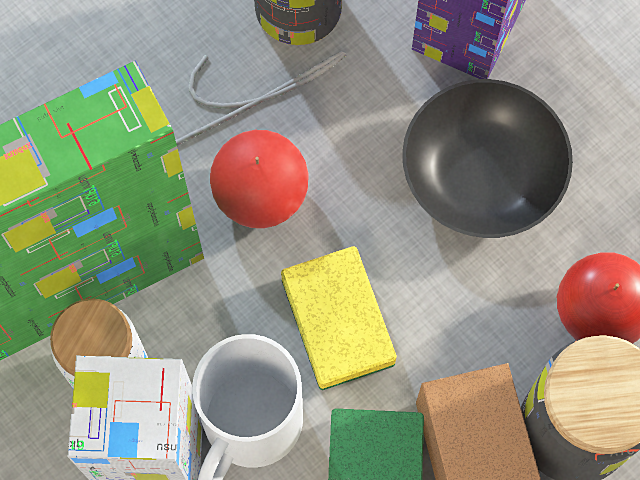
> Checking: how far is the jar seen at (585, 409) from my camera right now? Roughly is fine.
about 1032 mm
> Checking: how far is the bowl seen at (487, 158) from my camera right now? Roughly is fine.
about 1230 mm
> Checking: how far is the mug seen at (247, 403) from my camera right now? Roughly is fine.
about 1166 mm
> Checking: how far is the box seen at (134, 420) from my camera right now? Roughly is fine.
about 970 mm
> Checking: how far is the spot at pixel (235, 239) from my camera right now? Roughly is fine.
about 1212 mm
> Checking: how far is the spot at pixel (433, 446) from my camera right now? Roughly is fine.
about 1117 mm
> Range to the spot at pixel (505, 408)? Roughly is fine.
about 1095 mm
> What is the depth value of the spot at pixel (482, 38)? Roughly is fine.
about 1186 mm
